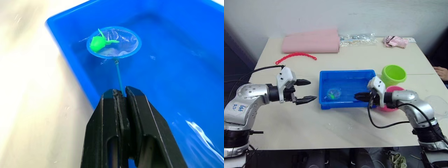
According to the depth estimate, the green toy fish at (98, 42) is 180mm from the camera.
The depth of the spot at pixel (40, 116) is 188mm.
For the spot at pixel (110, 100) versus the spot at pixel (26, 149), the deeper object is the spot at pixel (26, 149).
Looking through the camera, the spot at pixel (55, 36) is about 178mm away.
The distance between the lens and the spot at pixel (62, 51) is 168mm.
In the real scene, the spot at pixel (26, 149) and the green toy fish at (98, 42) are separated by 164mm, point to point.
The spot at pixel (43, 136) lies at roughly 175mm from the camera.
